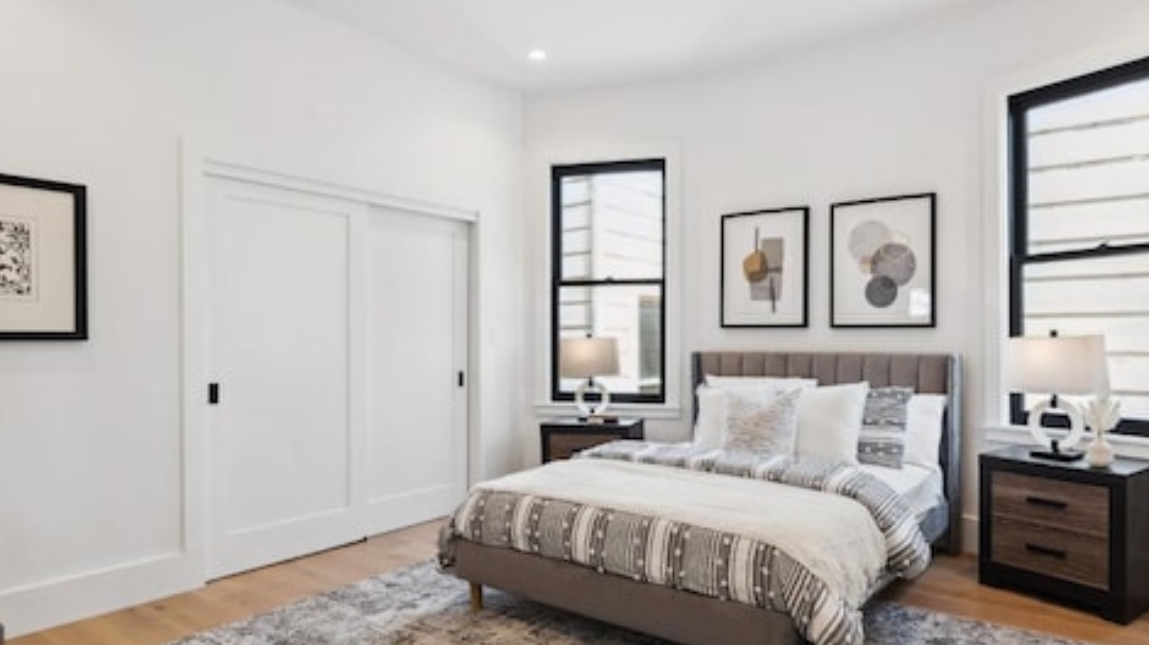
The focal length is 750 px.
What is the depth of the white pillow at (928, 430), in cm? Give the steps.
Endpoints: (928, 393), (920, 466)
Real size ≈ 38.7 cm
Size in the image = √((928 - 920)² + (466 - 393)²) = 73 px
Depth = focal length × real size / size in the image = 750 × 38.7 / 73 = 397.6 cm
